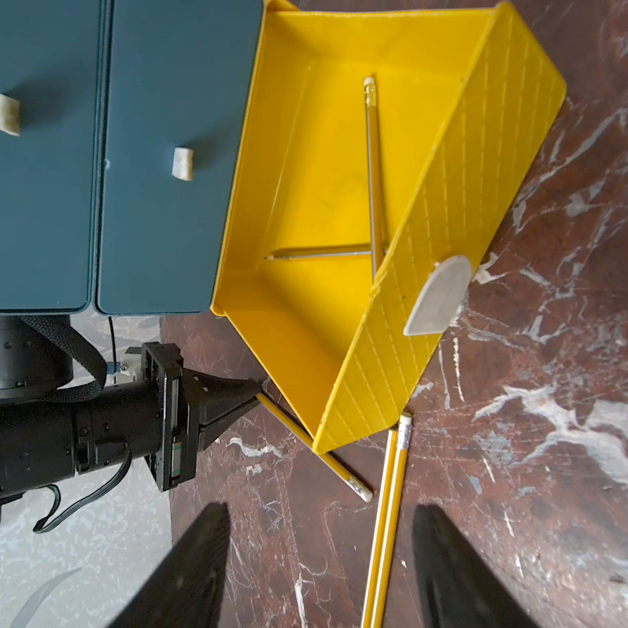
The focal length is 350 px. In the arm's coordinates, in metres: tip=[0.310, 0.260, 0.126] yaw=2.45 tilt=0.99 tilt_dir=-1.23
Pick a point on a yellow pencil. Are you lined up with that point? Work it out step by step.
Yellow pencil: at (263, 397)
Where the gripper would land if lowered vertically: (522, 429)
Error right in the picture ~ -0.234 m
Error up in the picture ~ -0.028 m (as if seen from straight overhead; perspective puts the point's pixel above the landing spot)
Picture right, in the arm's axes = (cos(yaw), sin(yaw)) = (cos(2.45), sin(2.45)) = (-0.770, 0.638)
Picture up, in the arm's axes = (-sin(yaw), cos(yaw)) = (-0.638, -0.770)
Move = error right * picture right + error up * picture up = -0.234 * (-0.770, 0.638) + (-0.028) * (-0.638, -0.770) = (0.198, -0.128) m
Goal = tip + move = (0.310, 0.260) + (0.198, -0.128) = (0.508, 0.132) m
Length of the move = sqrt(0.198**2 + (-0.128)**2) = 0.236 m
Lined up (within 0.02 m)? 0.236 >= 0.02, so no
